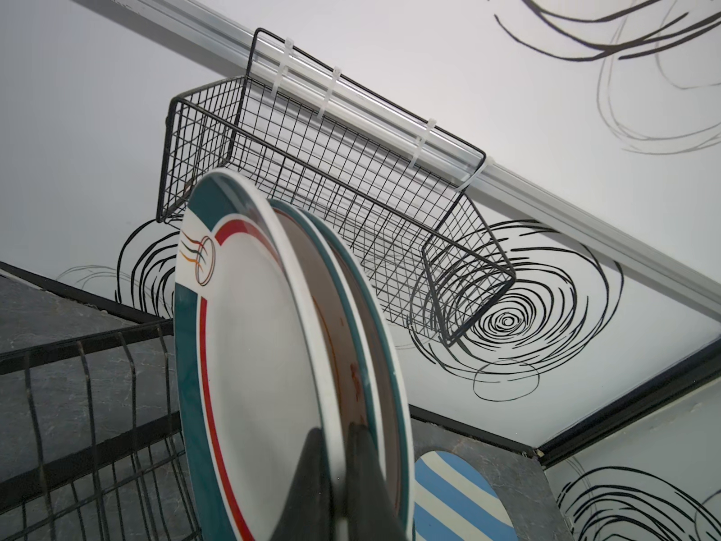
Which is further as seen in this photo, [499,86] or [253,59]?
[499,86]

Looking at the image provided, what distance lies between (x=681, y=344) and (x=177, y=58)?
32.55 inches

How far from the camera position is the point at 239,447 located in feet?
0.551

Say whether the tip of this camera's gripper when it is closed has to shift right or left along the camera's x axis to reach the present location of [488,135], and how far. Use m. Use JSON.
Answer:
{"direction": "right", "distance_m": 0.152}

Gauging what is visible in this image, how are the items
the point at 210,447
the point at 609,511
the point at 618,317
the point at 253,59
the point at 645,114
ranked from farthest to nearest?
the point at 609,511 > the point at 618,317 > the point at 645,114 > the point at 253,59 > the point at 210,447

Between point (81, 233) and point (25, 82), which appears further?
point (81, 233)

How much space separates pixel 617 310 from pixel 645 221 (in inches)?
5.97

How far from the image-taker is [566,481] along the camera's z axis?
673 mm

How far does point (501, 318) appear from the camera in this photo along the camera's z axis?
523mm

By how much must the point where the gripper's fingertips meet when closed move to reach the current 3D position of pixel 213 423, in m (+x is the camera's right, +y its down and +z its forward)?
(-0.086, 0.039, 0.088)

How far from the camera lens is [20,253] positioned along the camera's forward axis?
45.3 cm

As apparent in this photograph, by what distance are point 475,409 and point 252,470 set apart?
1.963 feet

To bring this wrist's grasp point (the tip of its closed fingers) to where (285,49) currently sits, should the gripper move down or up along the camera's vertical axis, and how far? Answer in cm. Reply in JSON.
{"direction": "up", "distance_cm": 24.3}

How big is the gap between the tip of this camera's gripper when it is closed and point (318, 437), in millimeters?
14

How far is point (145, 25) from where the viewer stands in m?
0.304

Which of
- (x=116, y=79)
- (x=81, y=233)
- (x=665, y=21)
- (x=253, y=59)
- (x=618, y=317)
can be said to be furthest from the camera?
(x=618, y=317)

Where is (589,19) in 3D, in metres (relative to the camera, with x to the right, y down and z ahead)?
(0.216, -0.223, 0.305)

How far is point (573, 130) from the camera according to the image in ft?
1.177

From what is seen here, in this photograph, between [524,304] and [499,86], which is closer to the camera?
[499,86]

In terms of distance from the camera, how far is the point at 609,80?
333 mm

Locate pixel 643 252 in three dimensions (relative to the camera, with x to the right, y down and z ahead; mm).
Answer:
(357, -21, 415)

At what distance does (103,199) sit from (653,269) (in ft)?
2.490

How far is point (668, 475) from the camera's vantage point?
21.46 inches

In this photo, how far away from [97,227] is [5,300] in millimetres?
152

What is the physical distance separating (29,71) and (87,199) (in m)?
0.150

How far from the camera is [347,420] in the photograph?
0.083m

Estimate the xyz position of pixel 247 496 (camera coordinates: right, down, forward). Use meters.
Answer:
(-0.061, 0.113, 0.158)
